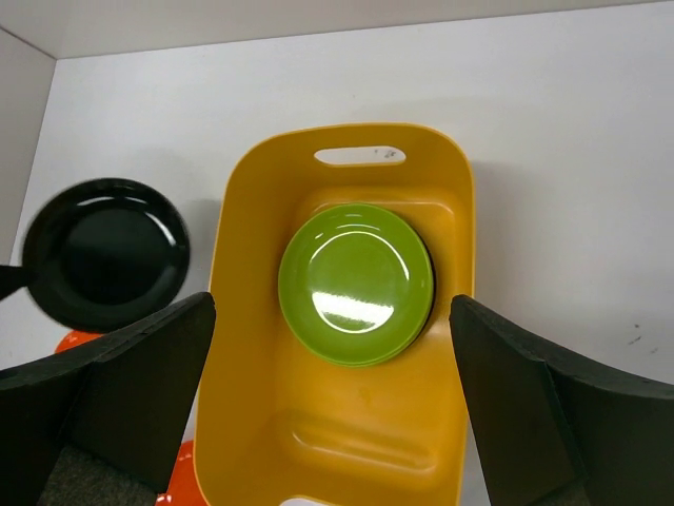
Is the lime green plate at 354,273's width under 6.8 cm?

no

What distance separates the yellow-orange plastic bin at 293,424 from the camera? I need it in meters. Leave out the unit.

0.417

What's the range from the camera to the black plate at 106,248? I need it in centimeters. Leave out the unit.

40.0

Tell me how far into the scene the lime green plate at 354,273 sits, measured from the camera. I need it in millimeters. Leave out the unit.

396

